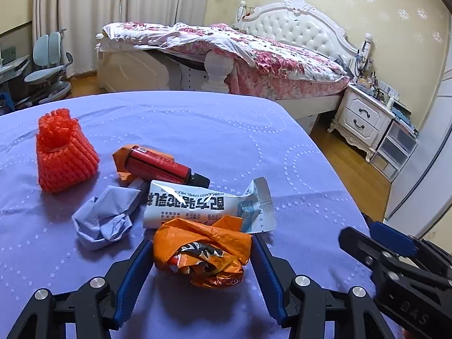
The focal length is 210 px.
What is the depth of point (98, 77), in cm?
179.4
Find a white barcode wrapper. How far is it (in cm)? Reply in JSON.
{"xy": [169, 200], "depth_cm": 14.4}
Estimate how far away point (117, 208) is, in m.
0.140
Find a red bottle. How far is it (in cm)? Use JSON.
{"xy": [143, 163], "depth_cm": 15.8}
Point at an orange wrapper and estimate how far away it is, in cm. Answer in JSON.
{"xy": [214, 253], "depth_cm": 10.1}
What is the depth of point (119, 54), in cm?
117.3
